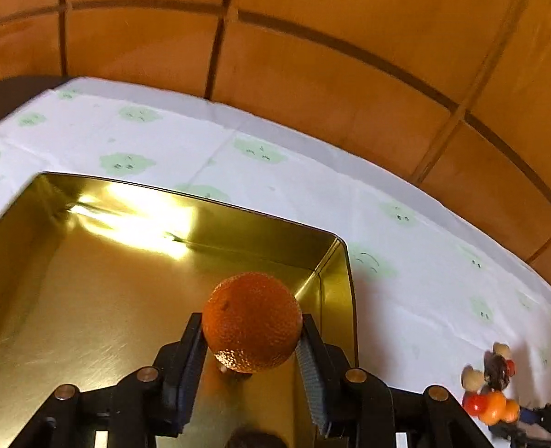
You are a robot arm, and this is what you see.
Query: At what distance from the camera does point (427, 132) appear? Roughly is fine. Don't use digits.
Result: thirty-eight centimetres
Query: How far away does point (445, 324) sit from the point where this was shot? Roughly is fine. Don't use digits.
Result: twenty-six centimetres
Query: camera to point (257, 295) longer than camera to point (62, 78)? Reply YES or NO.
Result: NO
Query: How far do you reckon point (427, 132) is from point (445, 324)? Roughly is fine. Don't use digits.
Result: twenty-eight centimetres
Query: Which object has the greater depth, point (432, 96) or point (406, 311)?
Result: point (432, 96)
